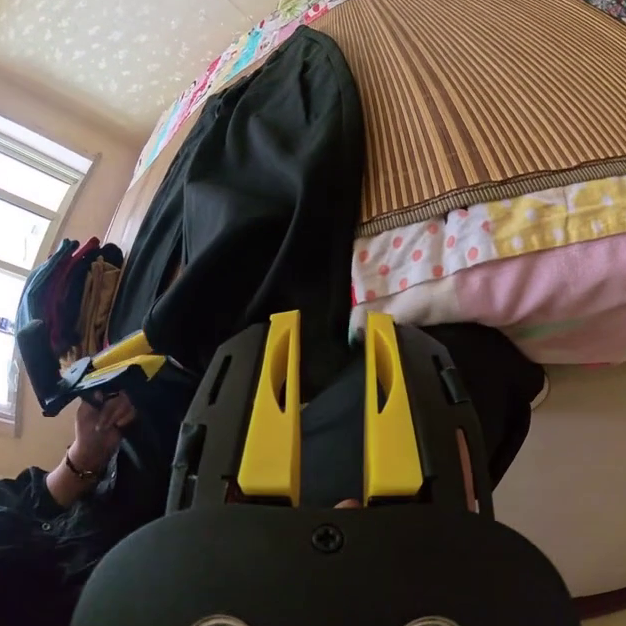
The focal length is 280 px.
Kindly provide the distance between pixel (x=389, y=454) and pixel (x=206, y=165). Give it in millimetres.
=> 465 mm.
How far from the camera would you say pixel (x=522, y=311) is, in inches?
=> 5.9 in.
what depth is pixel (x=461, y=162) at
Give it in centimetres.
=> 16.5 cm.
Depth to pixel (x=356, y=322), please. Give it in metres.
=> 0.209 m.
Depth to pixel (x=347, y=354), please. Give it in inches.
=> 8.5 in.
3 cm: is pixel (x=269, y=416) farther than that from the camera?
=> Yes.
